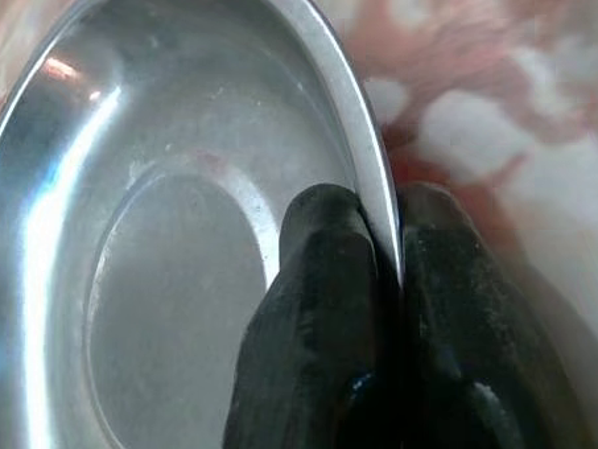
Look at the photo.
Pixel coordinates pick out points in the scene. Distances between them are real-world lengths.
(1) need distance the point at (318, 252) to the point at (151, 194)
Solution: Approximately 0.121 m.
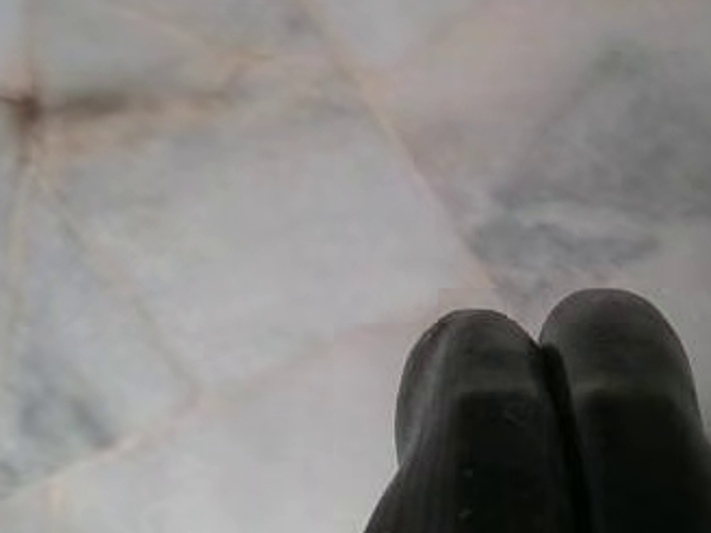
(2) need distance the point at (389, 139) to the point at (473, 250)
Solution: Approximately 0.105 m.
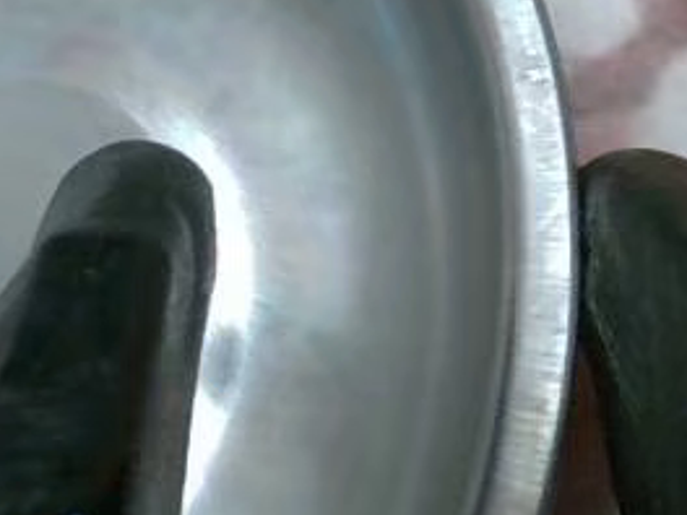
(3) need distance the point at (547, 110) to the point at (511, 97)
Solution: Approximately 0.004 m.
